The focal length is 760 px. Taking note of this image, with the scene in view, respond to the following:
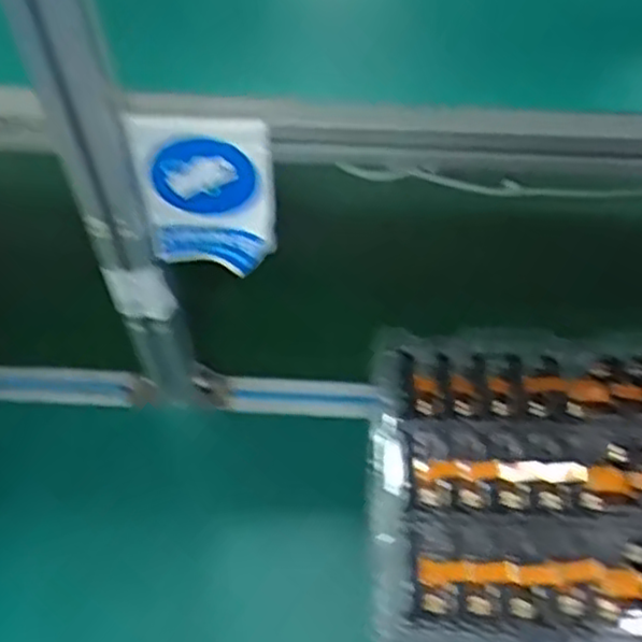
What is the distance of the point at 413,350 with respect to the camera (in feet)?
2.406

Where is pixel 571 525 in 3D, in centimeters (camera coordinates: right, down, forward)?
(20.8, 16.9, 63.8)

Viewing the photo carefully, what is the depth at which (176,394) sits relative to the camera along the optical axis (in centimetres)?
84.2

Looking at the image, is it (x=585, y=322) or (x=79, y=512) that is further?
(x=585, y=322)

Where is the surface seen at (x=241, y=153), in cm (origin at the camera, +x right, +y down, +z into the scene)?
(-5.9, -12.5, 55.9)

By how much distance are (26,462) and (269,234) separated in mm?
398

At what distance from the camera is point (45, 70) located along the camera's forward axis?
0.454m

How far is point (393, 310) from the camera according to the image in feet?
3.174

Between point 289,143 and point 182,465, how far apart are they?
1.238 ft

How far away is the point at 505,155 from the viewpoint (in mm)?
563

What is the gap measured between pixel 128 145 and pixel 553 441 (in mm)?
437

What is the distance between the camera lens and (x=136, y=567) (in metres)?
0.774

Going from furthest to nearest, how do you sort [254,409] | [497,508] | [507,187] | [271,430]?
[254,409], [271,430], [507,187], [497,508]

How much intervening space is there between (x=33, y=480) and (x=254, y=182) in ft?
1.425

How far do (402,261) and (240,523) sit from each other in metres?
0.349

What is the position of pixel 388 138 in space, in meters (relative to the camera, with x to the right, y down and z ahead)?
(0.050, -0.136, 0.557)

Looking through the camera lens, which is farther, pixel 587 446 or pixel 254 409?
pixel 254 409

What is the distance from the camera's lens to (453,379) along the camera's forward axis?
0.709 meters

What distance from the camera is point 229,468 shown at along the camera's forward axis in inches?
30.63

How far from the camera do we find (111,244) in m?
0.608

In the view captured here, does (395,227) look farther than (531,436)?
Yes

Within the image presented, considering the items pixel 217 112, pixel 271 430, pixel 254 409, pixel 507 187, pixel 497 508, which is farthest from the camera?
pixel 254 409

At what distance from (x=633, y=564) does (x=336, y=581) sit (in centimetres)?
27.4
